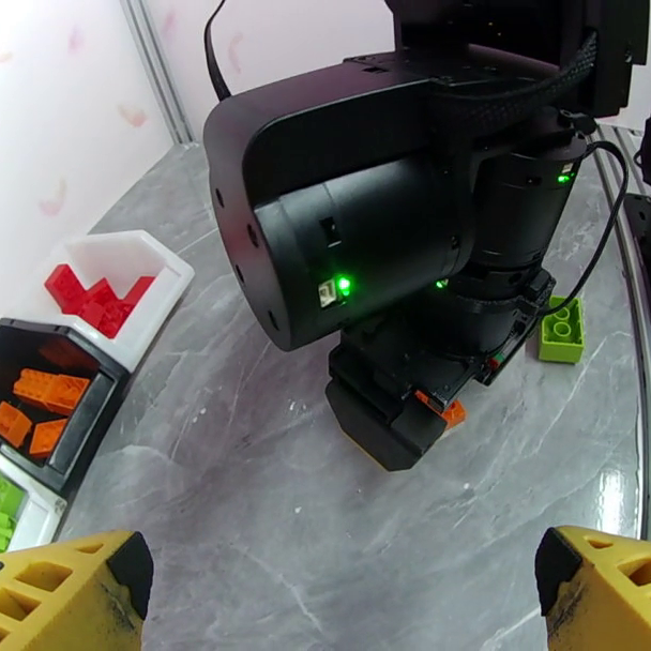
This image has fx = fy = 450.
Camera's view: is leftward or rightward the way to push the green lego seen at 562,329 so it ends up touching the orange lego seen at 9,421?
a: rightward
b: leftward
b: leftward
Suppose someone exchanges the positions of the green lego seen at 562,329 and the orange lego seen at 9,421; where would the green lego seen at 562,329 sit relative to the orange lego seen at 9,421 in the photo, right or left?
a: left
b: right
a: left
